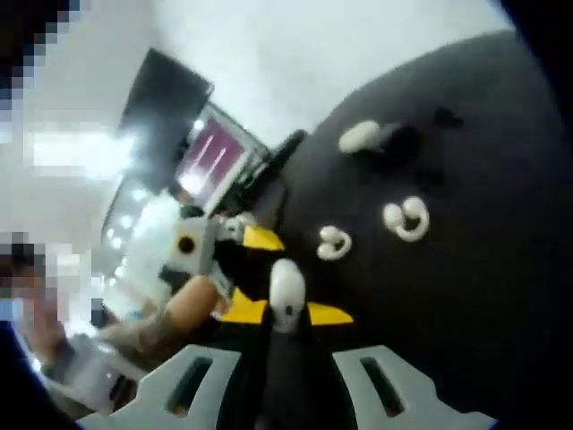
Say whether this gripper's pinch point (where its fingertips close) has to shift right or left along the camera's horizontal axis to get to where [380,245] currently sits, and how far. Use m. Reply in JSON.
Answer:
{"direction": "right", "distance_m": 0.050}

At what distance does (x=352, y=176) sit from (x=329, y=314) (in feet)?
0.522

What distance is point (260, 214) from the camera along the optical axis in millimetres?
449

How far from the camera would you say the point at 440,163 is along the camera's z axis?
0.102 m

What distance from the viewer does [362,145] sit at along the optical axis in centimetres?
20.5

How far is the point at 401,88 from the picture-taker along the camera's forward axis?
246 millimetres

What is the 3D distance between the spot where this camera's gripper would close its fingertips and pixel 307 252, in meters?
0.057

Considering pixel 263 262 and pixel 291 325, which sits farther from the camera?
pixel 263 262

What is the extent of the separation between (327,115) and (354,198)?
0.907 m

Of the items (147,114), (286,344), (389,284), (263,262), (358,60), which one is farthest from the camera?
(147,114)

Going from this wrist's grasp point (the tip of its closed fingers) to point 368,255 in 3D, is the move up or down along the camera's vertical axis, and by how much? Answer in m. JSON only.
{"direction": "up", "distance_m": 0.029}

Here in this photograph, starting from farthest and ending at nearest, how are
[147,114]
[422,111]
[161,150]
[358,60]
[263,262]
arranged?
1. [161,150]
2. [147,114]
3. [358,60]
4. [263,262]
5. [422,111]

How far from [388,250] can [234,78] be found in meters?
1.391

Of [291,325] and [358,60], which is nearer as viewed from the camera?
[291,325]

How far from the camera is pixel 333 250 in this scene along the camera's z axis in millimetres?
143

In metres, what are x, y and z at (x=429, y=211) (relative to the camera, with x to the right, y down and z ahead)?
(0.087, -0.002, 0.092)

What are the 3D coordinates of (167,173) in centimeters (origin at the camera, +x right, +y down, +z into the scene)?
(-53.2, -18.7, 70.6)

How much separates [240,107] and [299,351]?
1.716 m

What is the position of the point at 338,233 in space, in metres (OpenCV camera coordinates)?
(0.040, 0.014, 0.144)

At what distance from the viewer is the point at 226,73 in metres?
0.990

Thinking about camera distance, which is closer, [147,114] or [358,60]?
[358,60]

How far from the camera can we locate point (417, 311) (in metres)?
0.064

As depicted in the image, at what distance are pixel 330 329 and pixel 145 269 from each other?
324.2 centimetres

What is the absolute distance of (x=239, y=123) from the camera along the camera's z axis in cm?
179.0

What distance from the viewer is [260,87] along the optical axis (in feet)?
3.209

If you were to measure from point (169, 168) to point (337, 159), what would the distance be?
733 mm

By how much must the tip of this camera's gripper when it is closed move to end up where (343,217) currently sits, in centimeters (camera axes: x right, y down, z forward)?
(4.0, -5.4, 4.1)
